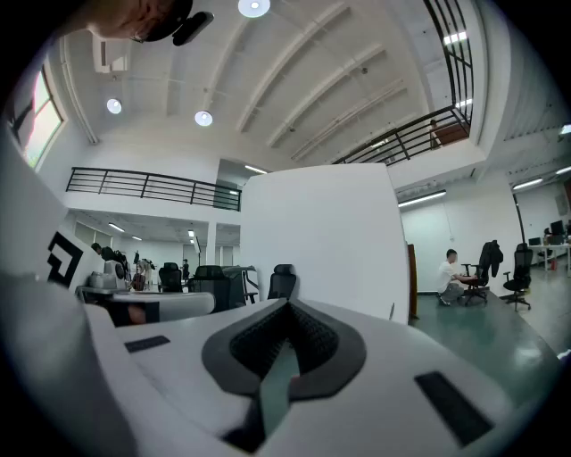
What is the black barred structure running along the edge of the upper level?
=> It is a metal railing.
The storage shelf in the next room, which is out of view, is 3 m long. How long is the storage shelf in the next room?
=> The storage shelf is 3 m long.
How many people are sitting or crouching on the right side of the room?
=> One person
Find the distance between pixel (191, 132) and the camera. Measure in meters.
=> Roughly 3.72 m.
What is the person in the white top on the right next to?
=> The person is next to a black office chair.
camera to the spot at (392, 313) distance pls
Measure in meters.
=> Roughly 0.83 m.
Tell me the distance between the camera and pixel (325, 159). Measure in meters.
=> Roughly 6.08 m.
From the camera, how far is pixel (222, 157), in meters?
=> Roughly 4.41 m.
